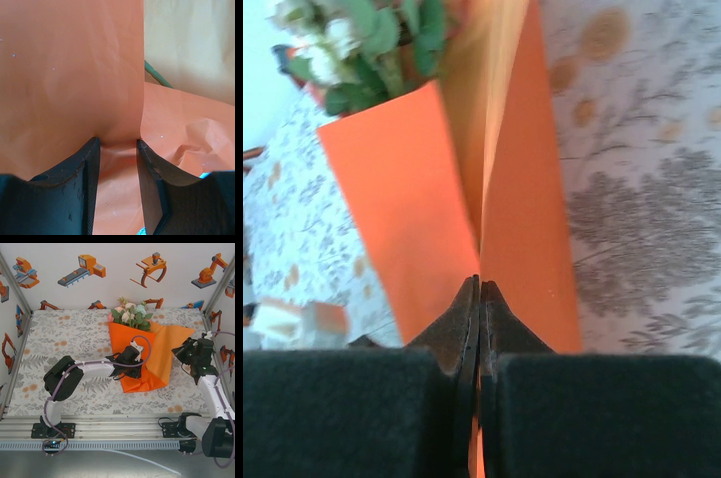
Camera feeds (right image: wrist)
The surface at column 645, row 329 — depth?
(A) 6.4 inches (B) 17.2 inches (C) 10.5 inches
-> (C) 10.5 inches
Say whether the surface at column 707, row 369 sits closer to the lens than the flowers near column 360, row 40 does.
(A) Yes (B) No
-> (A) Yes
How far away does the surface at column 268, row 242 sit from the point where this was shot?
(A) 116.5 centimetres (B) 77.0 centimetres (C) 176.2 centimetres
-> (B) 77.0 centimetres
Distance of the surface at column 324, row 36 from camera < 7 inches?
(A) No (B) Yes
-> (A) No
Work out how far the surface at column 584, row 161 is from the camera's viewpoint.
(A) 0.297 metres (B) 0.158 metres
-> (A) 0.297 metres
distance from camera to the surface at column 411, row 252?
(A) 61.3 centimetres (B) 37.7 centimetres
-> (B) 37.7 centimetres
